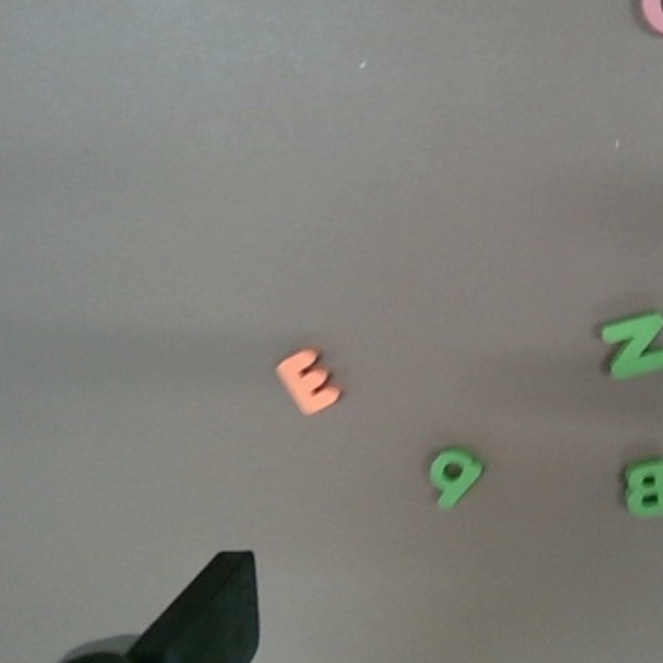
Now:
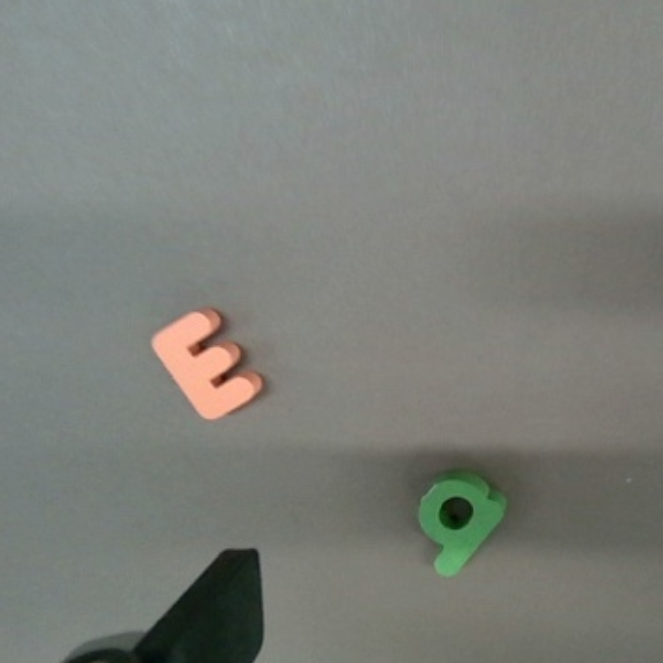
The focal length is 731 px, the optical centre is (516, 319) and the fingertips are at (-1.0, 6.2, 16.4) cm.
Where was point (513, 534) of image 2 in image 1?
[485, 484]
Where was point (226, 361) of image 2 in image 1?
[320, 379]
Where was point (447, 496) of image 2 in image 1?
[448, 462]
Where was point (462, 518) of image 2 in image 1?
[455, 475]
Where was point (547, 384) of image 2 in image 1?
[509, 398]
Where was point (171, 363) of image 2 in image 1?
[286, 381]
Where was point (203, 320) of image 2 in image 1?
[309, 354]
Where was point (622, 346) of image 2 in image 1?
[553, 378]
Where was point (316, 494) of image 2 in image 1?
[368, 459]
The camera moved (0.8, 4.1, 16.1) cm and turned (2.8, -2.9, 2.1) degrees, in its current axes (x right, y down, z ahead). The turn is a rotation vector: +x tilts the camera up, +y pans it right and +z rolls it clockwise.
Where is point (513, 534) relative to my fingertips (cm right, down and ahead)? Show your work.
In image 1: (485, 484)
Lens distortion: small
With the camera's turn undone = (485, 484) rotated by (-2.8, 2.9, -2.1) degrees = (529, 522)
Disparity in x = 529 − 513 = 16 px
Pixels from centre = 529 − 516 = 13 px
Depth = (focal length × move right − pixels from centre × move ahead) ÷ disparity = (731 × 0.8 − 13 × 16.1) ÷ 16 = (584.8 − 209.3) ÷ 16 = 375.5 ÷ 16 = 23.5 cm
Right of the camera = (x − centre x) × depth ÷ focal length = (513 − 516) × 23.5 ÷ 731 = -0.1 cm
Down from the camera = (y − centre y) × depth ÷ focal length = (534 − 319) × 23.5 ÷ 731 = 6.9 cm
From the fingertips = (right, down, depth) − fingertips = (-0.1, 6.9, 23.5) − (-1.0, 6.2, 16.4) = (0.9, 0.7, 7.1) cm
Is that point where the fingertips would close? no
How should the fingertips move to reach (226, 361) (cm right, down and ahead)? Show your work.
In image 1: (320, 379)
Lens distortion: small
With the camera's turn undone = (320, 379) rotated by (-2.8, 2.9, -2.1) degrees = (361, 421)
Disparity in x = 361 − 226 = 135 px
Pixels from centre = 361 − 516 = -155 px
Depth = (focal length × move right − pixels from centre × move ahead) ÷ disparity = (731 × 0.8 − (-155) × 16.1) ÷ 135 = (584.8 − (-2495.5)) ÷ 135 = 3080.3 ÷ 135 = 22.8 cm
Right of the camera = (x − centre x) × depth ÷ focal length = (226 − 516) × 22.8 ÷ 731 = -9.0 cm
Down from the camera = (y − centre y) × depth ÷ focal length = (361 − 319) × 22.8 ÷ 731 = 1.3 cm
From the fingertips = (right, down, depth) − fingertips = (-9.0, 1.3, 22.8) − (-1.0, 6.2, 16.4) = (-8.0, -4.9, 6.4) cm
Is that point where the fingertips would close? no
